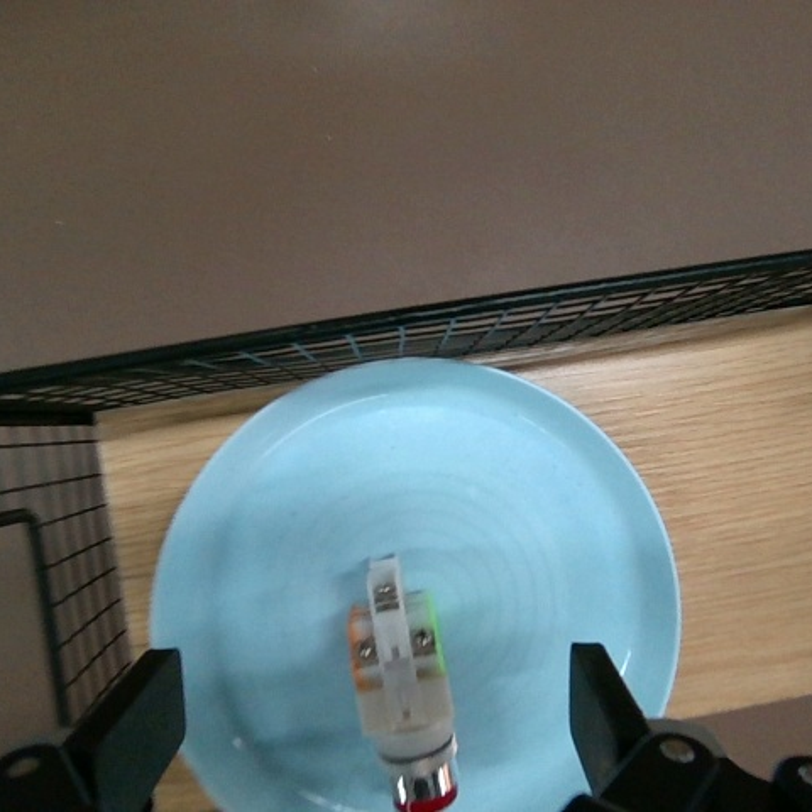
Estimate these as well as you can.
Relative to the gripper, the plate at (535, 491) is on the right.
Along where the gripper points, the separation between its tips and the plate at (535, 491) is 3.2 inches.
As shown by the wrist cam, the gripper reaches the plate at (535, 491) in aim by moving up.
